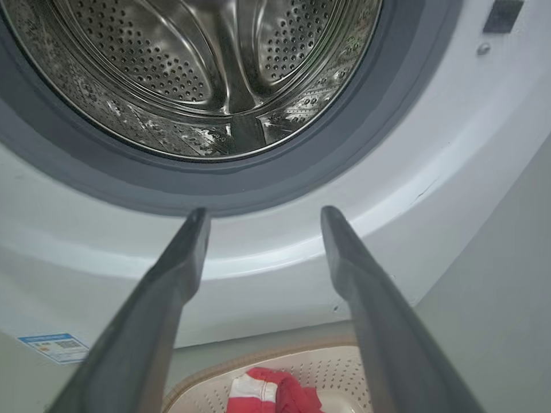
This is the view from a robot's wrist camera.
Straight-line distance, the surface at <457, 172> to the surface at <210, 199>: 233 mm.
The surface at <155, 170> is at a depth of 286 mm.
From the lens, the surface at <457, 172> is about 261 mm away.
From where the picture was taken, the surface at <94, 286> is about 296 mm away.
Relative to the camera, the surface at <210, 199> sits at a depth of 269 mm.
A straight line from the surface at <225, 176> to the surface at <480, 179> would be 256 mm long.
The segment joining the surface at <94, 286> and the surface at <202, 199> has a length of 158 mm.
